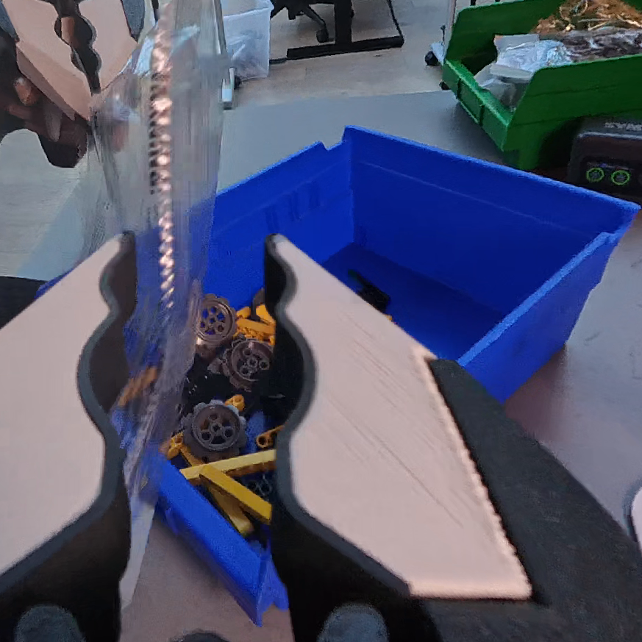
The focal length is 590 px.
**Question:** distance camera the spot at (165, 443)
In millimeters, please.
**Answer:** 198

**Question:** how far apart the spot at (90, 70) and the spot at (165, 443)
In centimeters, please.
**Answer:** 19.0

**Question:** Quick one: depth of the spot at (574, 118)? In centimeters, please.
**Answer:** 58.0

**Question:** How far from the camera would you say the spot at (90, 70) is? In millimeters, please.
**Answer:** 269

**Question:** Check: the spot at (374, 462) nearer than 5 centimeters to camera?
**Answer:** no

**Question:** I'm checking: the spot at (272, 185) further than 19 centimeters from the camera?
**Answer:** yes

